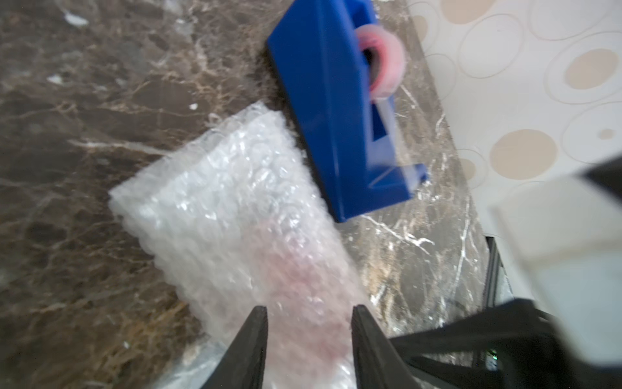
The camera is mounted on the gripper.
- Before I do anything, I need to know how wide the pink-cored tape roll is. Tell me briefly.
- Around 2.4 centimeters across.
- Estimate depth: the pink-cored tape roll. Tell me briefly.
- Close to 13.8 centimeters.
